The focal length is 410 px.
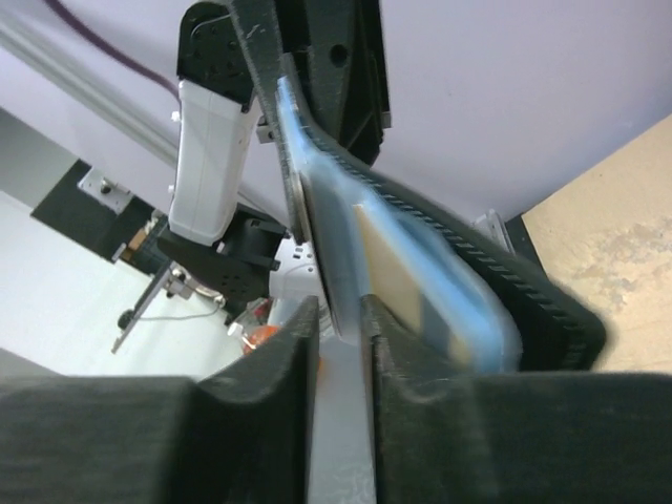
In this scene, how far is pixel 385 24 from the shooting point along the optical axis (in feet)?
1.826

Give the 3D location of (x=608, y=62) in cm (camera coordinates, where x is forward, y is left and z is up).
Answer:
(55.4, -36.2, 26.6)

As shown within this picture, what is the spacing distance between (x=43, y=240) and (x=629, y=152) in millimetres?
3119

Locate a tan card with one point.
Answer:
(389, 275)

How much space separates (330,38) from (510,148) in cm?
55.3

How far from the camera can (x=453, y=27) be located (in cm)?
55.2

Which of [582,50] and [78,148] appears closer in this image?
[582,50]

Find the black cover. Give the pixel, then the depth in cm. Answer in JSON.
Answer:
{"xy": [515, 289], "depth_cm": 10.5}

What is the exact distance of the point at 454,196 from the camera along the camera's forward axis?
0.730 m

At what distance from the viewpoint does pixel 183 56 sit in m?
0.285

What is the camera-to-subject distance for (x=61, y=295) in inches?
100.21

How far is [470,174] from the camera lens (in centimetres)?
69.5

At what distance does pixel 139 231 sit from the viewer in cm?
113.0

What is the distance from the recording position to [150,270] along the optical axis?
3.017m

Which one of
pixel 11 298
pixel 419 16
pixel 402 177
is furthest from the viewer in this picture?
pixel 11 298

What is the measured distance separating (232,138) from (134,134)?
42.2 centimetres

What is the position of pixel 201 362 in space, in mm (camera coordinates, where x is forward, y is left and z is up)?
(2939, 1015, -752)

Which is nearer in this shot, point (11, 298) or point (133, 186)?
point (133, 186)

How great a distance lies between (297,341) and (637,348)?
0.458m
